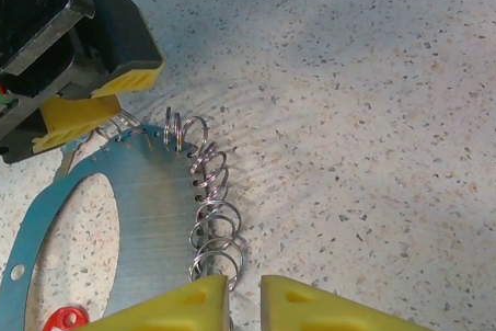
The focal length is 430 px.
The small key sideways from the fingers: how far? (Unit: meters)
0.111 m left
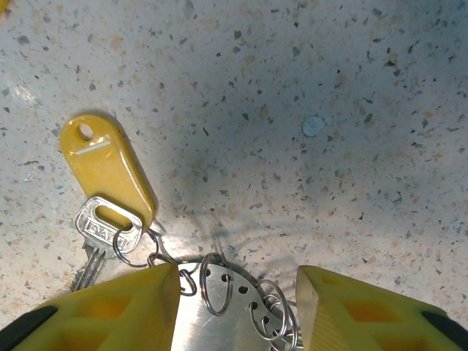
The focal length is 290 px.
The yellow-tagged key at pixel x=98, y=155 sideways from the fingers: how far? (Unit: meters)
0.050 m left
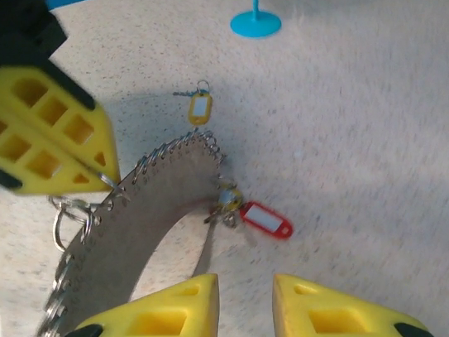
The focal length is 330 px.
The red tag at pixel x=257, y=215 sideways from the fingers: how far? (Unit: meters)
0.012 m right
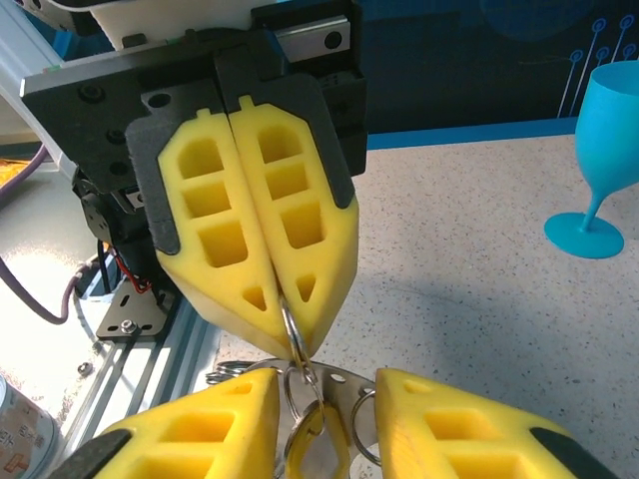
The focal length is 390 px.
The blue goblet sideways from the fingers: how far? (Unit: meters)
0.231 m right
